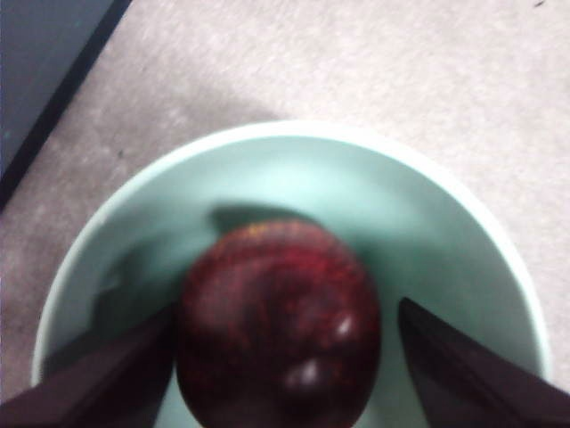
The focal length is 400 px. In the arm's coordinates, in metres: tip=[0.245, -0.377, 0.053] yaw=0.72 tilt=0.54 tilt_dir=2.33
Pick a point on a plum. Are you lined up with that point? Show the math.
Plum: pixel (278, 324)
Going straight down, the gripper lands at: (295, 311)
Gap right in the image ≈ -0.003 m
Gap up in the image ≈ -0.001 m
Image right, in the arm's axes = (cos(yaw), sin(yaw)) = (cos(0.72), sin(0.72)) = (0.752, 0.659)
Image up, in the arm's axes = (-sin(yaw), cos(yaw)) = (-0.659, 0.752)
Move = gap right × image right + gap up × image up = -0.003 × (0.752, 0.659) + (-0.001) × (-0.659, 0.752) = (-0.002, -0.003) m
Target = tip + move = (0.245, -0.377) + (-0.002, -0.003) = (0.243, -0.380) m
Length of the move = √((-0.002)² + (-0.003)²) = 0.004 m
Lined up (within 0.02 m)? 0.004 < 0.02, so yes
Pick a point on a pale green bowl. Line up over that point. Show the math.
Pale green bowl: pixel (463, 232)
Going straight down, the gripper lands at: (295, 311)
Gap right in the image ≈ 0.045 m
Gap up in the image ≈ 0.021 m
Image right, in the arm's axes = (cos(yaw), sin(yaw)) = (cos(0.72), sin(0.72)) = (0.752, 0.659)
Image up, in the arm's axes = (-sin(yaw), cos(yaw)) = (-0.659, 0.752)
Move = gap right × image right + gap up × image up = 0.045 × (0.752, 0.659) + 0.021 × (-0.659, 0.752) = (0.020, 0.045) m
Target = tip + move = (0.245, -0.377) + (0.020, 0.045) = (0.265, -0.332) m
Length of the move = √(0.020² + 0.045²) = 0.049 m
Lined up to begin with (within 0.02 m)? 0.049 ≥ 0.02, so no
